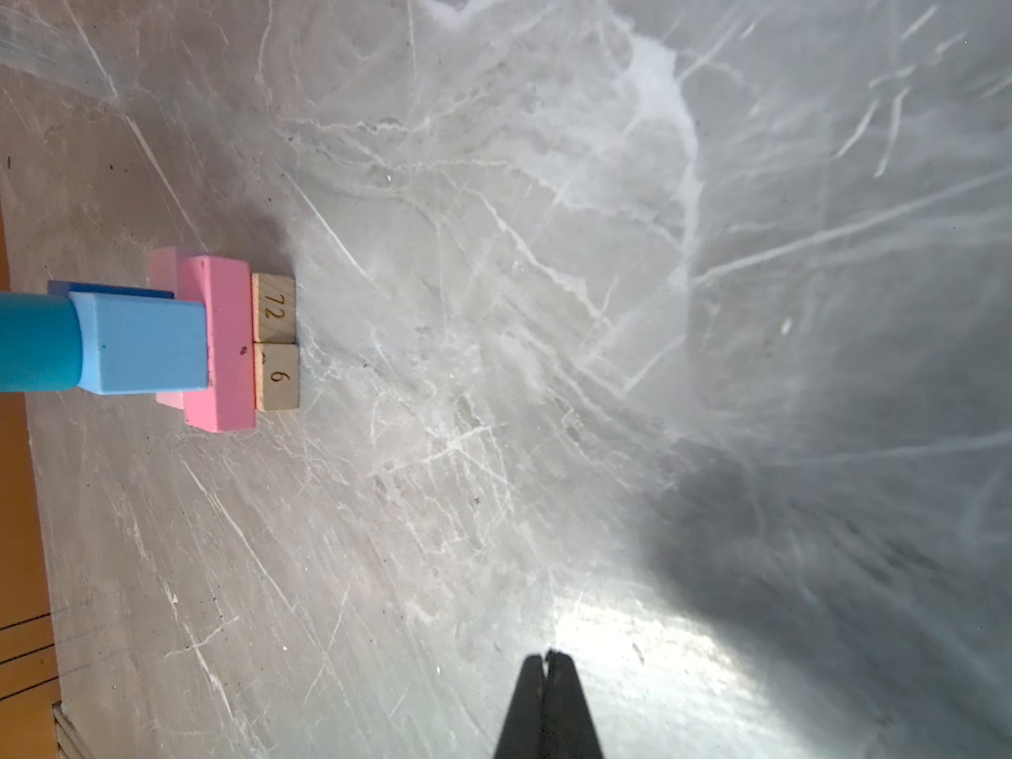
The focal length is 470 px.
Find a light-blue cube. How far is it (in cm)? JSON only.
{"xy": [143, 338], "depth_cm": 15.7}
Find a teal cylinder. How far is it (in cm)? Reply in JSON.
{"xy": [8, 338], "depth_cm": 14.2}
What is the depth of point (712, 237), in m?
0.10
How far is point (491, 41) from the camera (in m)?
0.13
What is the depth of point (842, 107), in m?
0.09
